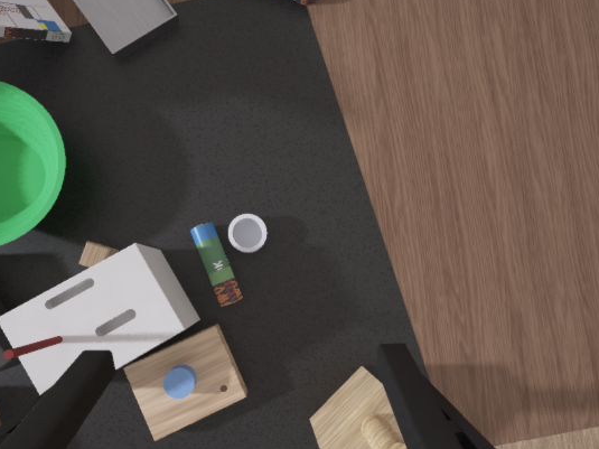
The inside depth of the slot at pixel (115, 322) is 0.007 meters.
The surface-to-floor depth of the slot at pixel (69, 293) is 0.007 meters.
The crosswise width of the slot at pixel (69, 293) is 0.006 meters.
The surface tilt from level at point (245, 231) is 0°.
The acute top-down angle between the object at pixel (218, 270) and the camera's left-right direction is 68°.
